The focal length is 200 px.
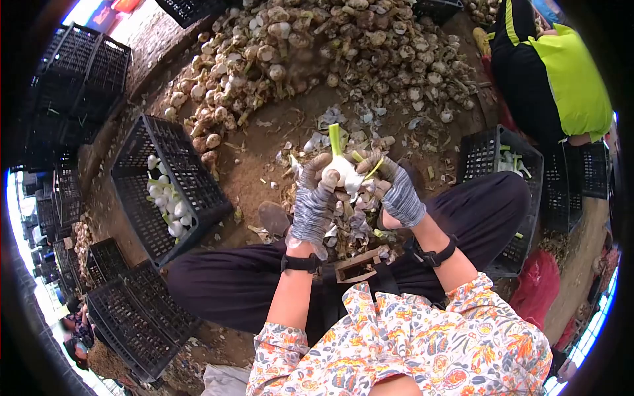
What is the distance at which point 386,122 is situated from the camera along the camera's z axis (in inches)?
23.82

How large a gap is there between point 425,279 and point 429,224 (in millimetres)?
194

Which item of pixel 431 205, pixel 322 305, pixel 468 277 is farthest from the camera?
pixel 431 205

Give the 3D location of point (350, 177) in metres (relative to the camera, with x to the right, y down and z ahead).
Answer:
(0.053, -0.036, 0.309)

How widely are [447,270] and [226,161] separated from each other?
72.8 centimetres

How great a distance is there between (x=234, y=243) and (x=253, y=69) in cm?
61.2

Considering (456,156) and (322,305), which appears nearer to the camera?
(322,305)

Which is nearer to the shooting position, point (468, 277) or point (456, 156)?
point (468, 277)

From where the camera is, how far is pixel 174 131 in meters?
0.598

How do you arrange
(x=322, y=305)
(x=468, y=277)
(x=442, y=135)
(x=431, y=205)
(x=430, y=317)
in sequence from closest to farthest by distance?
(x=430, y=317)
(x=468, y=277)
(x=322, y=305)
(x=431, y=205)
(x=442, y=135)

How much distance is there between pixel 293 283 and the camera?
1.038 feet

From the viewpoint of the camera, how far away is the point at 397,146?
24.36 inches

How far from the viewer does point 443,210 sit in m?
0.403

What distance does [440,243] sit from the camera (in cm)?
28.8

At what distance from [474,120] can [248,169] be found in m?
0.868

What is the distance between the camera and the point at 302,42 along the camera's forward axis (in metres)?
0.421

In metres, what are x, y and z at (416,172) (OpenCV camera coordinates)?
(0.326, -0.093, 0.601)

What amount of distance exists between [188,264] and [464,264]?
0.544 meters

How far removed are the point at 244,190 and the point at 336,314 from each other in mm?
506

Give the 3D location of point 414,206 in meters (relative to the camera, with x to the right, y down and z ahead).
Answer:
(0.147, 0.007, 0.279)

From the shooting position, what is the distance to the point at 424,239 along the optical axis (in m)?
0.299

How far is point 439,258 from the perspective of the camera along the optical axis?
0.298 m

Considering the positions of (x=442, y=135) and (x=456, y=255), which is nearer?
(x=456, y=255)
